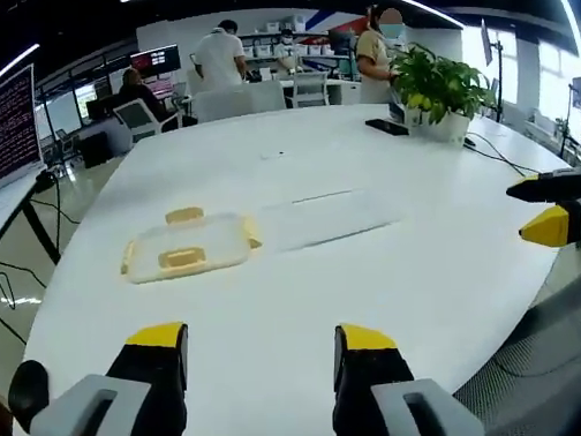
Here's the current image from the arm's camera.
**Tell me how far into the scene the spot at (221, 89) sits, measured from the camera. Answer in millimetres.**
1047 millimetres.

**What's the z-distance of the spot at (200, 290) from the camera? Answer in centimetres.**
26.3 centimetres.

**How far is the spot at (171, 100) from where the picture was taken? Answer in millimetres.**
2826 millimetres.

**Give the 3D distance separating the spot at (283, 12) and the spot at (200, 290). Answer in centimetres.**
651.7 centimetres.

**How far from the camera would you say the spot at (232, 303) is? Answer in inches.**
9.8 inches.

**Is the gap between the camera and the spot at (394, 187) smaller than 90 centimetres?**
Yes.

